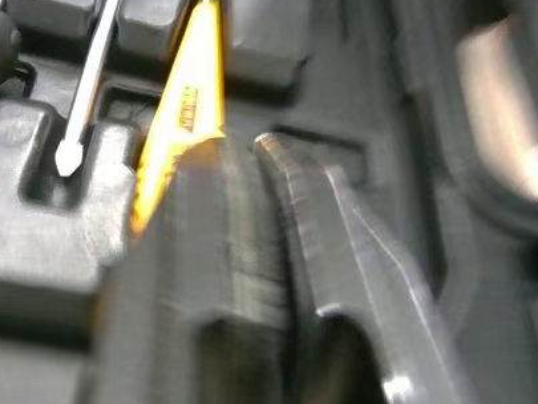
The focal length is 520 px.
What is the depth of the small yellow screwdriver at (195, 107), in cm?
10.2
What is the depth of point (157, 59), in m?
0.118
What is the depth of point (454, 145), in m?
0.119
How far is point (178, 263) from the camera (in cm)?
6.2
